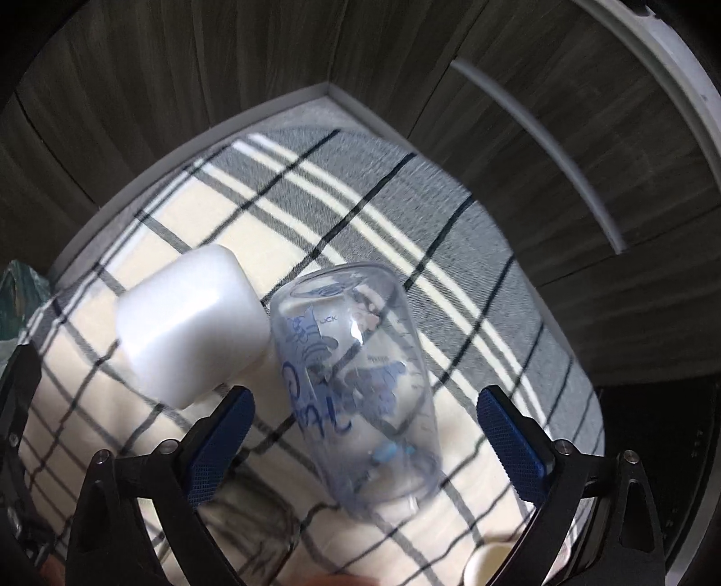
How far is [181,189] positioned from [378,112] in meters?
0.778

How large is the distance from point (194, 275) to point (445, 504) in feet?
0.713

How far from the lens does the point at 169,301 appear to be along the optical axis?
9.4cm

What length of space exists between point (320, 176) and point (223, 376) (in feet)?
0.517

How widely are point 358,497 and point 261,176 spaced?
215 mm

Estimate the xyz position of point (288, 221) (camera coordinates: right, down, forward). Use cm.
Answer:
(-5.3, -6.1, 18.1)

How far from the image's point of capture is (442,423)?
0.581 feet

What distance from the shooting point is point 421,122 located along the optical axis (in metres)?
0.632

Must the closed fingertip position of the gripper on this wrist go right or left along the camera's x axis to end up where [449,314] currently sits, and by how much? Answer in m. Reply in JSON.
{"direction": "right", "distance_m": 0.060}

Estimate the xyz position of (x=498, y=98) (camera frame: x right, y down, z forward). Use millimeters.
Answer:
(293, -465, 427)

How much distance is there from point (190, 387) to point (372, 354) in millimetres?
82

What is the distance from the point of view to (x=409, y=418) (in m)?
0.108

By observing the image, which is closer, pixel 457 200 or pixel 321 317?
pixel 321 317

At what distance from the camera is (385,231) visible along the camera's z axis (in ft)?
0.646

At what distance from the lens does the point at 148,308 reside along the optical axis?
3.54 inches

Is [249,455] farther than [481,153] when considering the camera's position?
No

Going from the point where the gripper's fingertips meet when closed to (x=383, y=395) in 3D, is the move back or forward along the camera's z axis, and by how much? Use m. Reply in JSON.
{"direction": "back", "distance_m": 0.025}

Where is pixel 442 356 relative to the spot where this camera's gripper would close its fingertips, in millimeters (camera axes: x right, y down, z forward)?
(53, -4, 58)

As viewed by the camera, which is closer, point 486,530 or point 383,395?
point 383,395

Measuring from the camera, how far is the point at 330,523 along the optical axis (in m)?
0.144

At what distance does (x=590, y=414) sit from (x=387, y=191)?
12.37 inches

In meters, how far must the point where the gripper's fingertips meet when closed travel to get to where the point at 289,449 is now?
0.071

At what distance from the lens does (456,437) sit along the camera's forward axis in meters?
0.177

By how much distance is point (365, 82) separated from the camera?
645 millimetres

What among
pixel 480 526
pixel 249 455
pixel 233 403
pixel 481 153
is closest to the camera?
pixel 233 403

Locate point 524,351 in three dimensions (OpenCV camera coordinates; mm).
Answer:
(134, 35, 206)

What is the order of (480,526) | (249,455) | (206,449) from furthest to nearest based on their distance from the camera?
(480,526)
(249,455)
(206,449)
